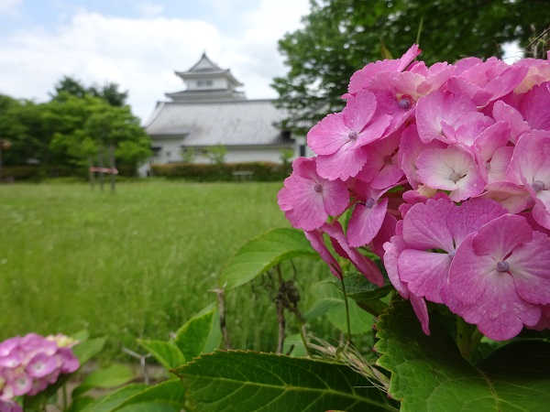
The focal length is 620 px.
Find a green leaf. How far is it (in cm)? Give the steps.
Position in the image: (265, 255)
Opposite edges: (221, 276), (304, 236)
Span in the image = √((304 - 221)² + (276 - 236)²) = 92 px
True span ≈ 6.0 cm
Depth = focal length × true span / span in the image = 620 × 6.0 / 92 = 40.4 cm
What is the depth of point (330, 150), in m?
0.383
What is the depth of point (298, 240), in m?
0.403
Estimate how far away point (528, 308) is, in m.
0.376
